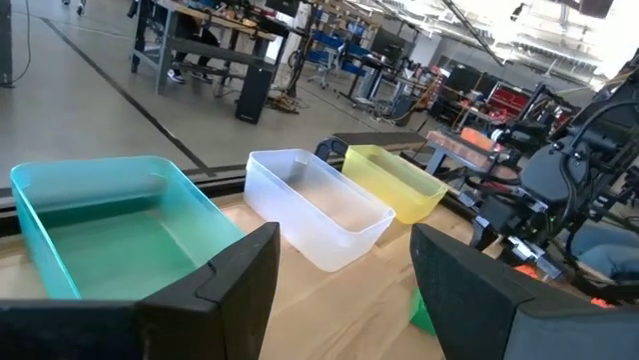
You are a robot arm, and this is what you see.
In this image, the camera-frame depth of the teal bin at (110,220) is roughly 32 centimeters.
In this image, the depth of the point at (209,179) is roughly 43 centimeters.
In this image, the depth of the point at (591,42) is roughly 396 centimeters.
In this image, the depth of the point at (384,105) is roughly 559 centimeters.
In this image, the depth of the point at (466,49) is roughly 478 centimeters.
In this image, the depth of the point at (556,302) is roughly 6 centimeters.
